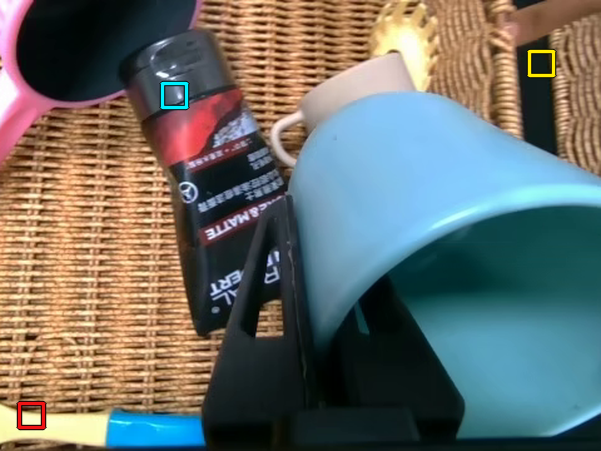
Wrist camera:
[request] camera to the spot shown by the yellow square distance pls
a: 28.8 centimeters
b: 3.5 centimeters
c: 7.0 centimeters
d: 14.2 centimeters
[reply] a
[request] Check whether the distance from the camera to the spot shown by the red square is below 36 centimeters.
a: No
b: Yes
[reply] b
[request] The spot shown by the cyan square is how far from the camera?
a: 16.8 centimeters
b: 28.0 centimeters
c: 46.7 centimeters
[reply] a
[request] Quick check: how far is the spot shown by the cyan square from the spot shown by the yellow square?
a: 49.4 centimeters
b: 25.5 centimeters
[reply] b
